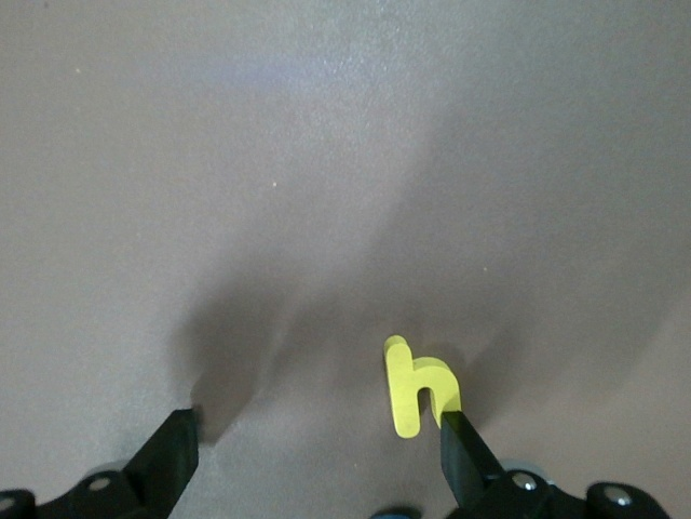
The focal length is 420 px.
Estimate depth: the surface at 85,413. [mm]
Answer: Depth: 152 mm.
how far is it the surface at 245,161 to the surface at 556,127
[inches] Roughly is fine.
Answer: Around 4 in.
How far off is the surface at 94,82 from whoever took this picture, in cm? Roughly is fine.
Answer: Somewhere near 14 cm.
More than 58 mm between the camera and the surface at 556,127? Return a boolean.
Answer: true
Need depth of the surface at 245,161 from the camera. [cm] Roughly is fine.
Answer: It's 14 cm away.
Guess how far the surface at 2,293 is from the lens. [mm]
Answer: The camera is 147 mm from the surface at 2,293.
